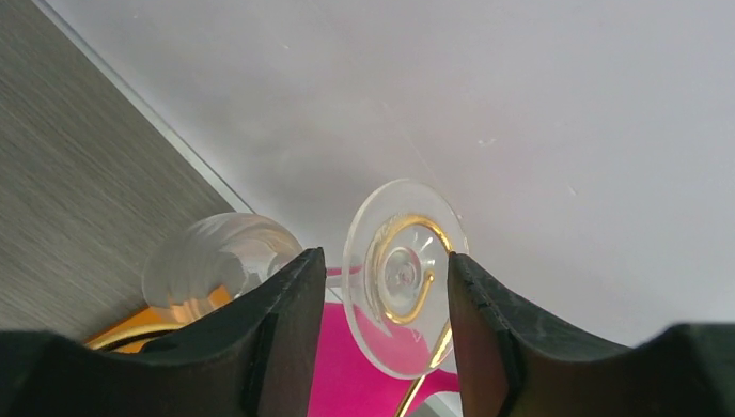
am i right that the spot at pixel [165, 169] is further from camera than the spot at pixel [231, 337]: Yes
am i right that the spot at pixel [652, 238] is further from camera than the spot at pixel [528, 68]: Yes
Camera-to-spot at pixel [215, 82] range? 405mm
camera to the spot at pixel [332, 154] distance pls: 408mm
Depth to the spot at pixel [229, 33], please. 359mm
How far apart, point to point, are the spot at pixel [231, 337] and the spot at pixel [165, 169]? 416mm
